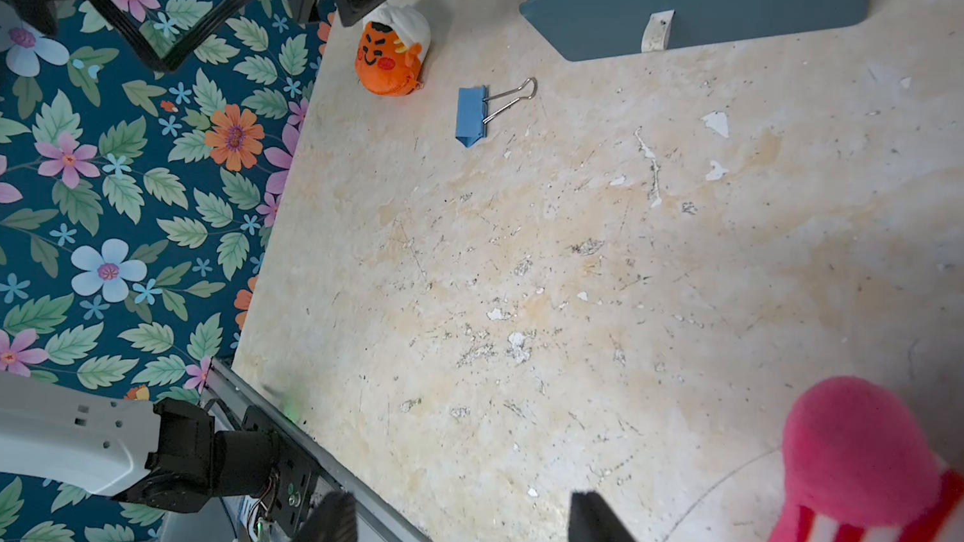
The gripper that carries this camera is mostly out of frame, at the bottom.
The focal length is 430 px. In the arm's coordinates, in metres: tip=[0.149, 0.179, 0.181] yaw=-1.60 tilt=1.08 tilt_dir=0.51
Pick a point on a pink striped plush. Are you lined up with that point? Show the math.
Pink striped plush: at (885, 528)
Where the gripper would land if it went straight down: (706, 486)
Error right in the image ≈ 0.064 m
Error up in the image ≈ -0.007 m
Image right, in the arm's axes = (cos(yaw), sin(yaw)) = (cos(-1.60), sin(-1.60)) = (-0.029, -1.000)
Image up, in the arm's axes = (-sin(yaw), cos(yaw)) = (1.000, -0.029)
Move = error right × image right + error up × image up = 0.064 × (-0.029, -1.000) + (-0.007) × (1.000, -0.029) = (-0.009, -0.064) m
Target = tip + move = (0.149, 0.179) + (-0.009, -0.064) = (0.140, 0.115) m
Distance to move = √((-0.009)² + (-0.064)²) = 0.065 m
Lined up (within 0.02 m)? 0.065 ≥ 0.02, so no
